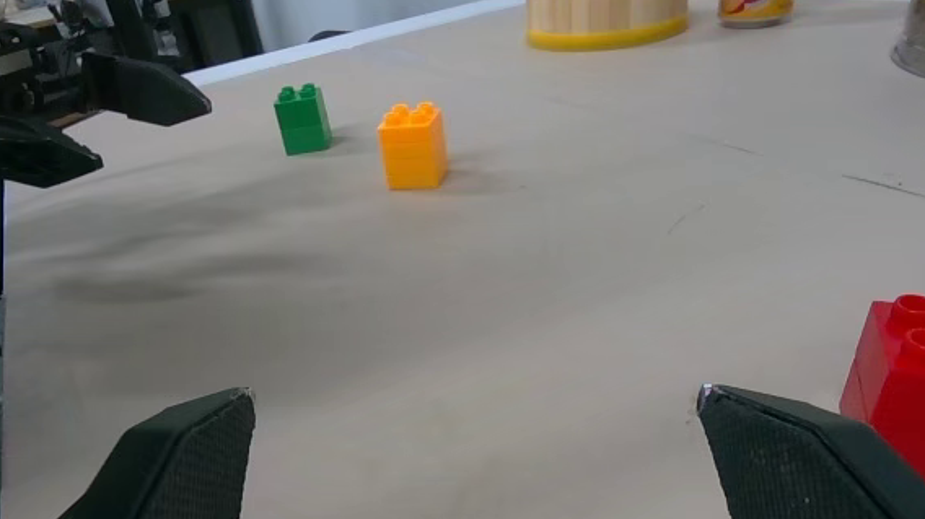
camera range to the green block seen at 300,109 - 441 mm
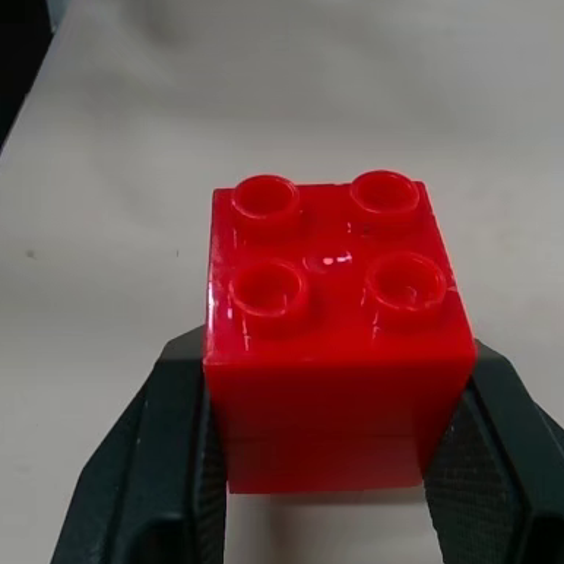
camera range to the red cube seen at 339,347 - 68 mm
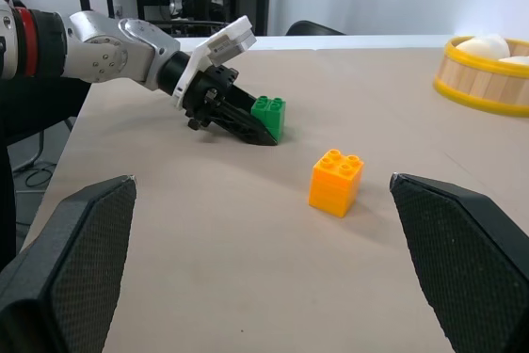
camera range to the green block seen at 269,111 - 376 mm
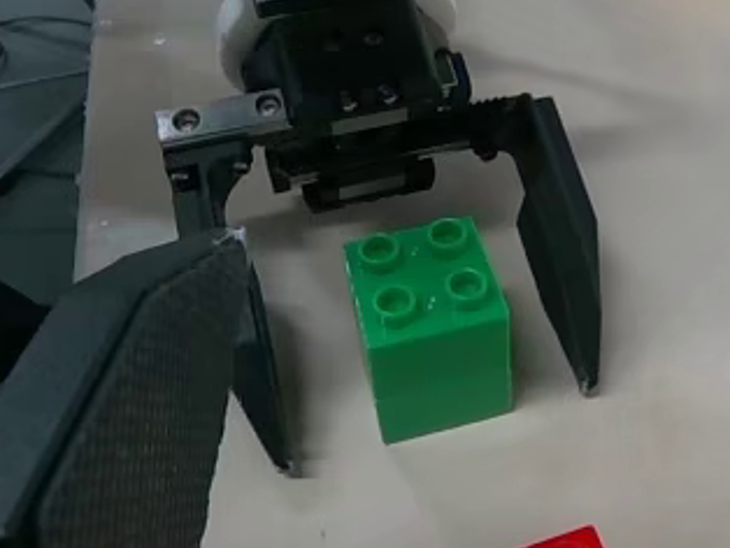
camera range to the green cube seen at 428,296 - 191 mm
